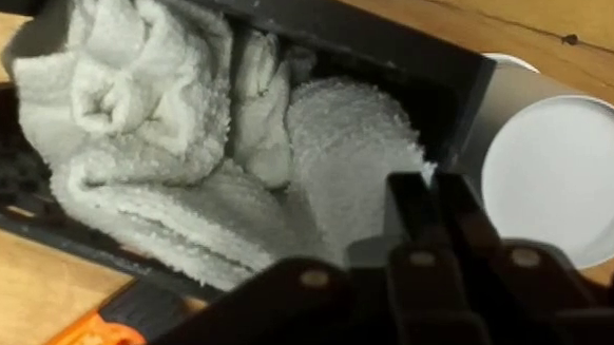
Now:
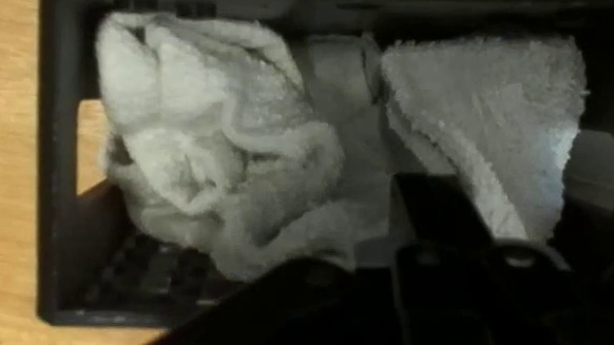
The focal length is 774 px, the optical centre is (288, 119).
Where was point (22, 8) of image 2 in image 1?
out of view
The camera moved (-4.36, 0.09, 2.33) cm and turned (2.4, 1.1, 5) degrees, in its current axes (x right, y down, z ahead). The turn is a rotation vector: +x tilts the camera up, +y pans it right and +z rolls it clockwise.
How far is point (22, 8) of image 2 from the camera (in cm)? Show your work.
In image 1: out of view, so can't triangulate
Estimated depth ≈ 28.6 cm
